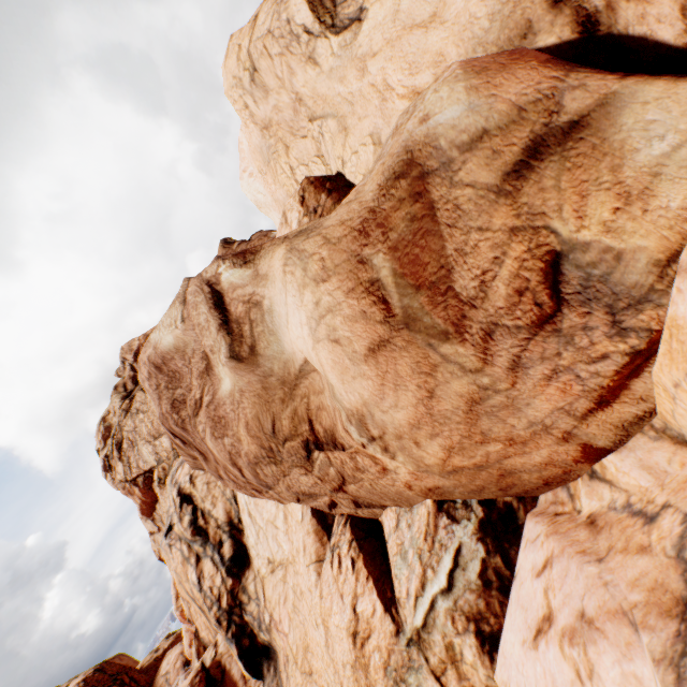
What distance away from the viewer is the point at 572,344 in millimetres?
5102

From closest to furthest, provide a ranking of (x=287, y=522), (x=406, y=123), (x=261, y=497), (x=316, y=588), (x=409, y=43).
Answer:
(x=406, y=123) < (x=409, y=43) < (x=316, y=588) < (x=287, y=522) < (x=261, y=497)

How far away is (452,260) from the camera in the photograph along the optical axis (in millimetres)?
6039

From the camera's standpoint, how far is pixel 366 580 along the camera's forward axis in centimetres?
837

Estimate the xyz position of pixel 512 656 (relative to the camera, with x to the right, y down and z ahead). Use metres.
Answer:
(2.87, 5.32, 5.84)

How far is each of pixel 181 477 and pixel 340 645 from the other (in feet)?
35.6

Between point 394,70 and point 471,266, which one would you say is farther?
point 394,70

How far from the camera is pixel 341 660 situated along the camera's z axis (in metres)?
8.34

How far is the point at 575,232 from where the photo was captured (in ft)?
16.7

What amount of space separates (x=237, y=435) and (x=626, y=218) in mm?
10223

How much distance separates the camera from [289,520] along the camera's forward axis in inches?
455

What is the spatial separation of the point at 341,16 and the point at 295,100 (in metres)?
2.76

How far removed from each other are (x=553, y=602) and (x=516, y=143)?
290 inches

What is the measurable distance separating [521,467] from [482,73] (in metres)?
7.00

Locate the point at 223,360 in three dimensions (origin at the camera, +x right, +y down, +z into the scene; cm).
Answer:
(-333, 46, 956)

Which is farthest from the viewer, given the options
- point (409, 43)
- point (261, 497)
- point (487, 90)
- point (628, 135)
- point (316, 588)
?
point (261, 497)

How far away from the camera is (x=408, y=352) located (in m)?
5.94

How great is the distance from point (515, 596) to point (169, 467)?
27718 mm

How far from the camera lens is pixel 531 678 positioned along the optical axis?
5234 mm

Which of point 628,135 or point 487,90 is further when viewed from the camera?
point 487,90

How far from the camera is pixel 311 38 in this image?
1078 centimetres

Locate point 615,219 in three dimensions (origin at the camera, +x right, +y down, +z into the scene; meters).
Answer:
(3.84, -1.75, 4.85)

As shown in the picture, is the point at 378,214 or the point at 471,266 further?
the point at 378,214
